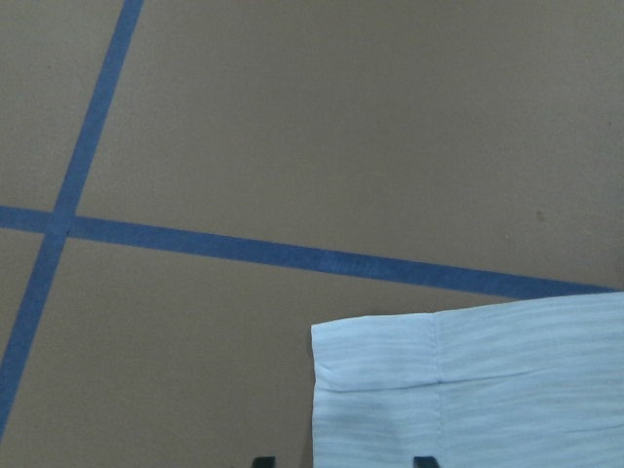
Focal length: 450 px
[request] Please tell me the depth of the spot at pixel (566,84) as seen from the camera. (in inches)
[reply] I'd estimate 8.5 inches.
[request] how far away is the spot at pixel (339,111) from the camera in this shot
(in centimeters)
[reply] Somewhere near 21.4 centimeters.
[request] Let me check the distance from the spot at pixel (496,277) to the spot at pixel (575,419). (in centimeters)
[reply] Just about 5.9 centimeters.
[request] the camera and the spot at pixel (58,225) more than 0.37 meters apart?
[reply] no
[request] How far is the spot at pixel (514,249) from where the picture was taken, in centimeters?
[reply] 19.1 centimeters.
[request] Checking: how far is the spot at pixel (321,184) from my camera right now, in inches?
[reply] The spot at pixel (321,184) sits about 8.0 inches away.
